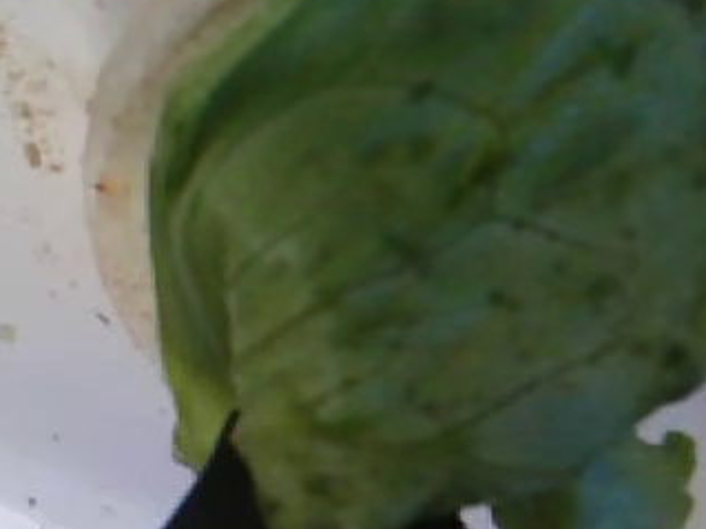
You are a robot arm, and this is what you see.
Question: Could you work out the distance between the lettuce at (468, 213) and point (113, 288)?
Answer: Looks like 7.8 cm.

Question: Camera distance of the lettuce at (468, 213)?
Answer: Approximately 9.5 cm.

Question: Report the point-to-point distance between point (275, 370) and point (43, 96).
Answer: Somewhere around 8.2 cm.

